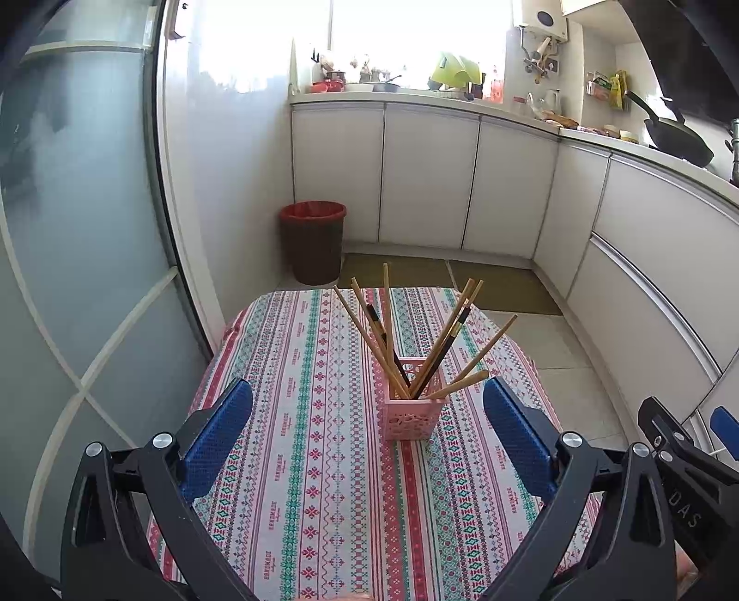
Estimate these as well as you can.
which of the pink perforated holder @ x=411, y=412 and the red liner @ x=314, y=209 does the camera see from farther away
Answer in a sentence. Between the pink perforated holder @ x=411, y=412 and the red liner @ x=314, y=209, the more distant from the lens is the red liner.
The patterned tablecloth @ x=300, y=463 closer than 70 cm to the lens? Yes.
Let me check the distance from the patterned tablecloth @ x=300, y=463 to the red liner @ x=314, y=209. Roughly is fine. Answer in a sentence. Measured point to point, the patterned tablecloth @ x=300, y=463 and the red liner @ x=314, y=209 are 107 cm apart.
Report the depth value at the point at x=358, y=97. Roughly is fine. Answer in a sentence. Measured from the camera, the point at x=358, y=97 is 94 cm away.
